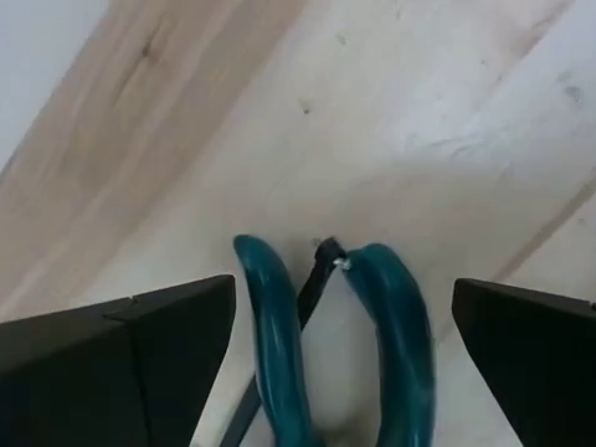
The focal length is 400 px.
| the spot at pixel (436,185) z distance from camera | 11.2 cm |
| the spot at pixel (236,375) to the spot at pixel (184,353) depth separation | 4.7 cm |
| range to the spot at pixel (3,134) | 10.9 cm |
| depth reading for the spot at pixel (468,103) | 10.6 cm |
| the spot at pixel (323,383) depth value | 12.9 cm |
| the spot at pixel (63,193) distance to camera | 11.3 cm |
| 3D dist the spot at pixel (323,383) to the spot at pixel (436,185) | 7.1 cm |
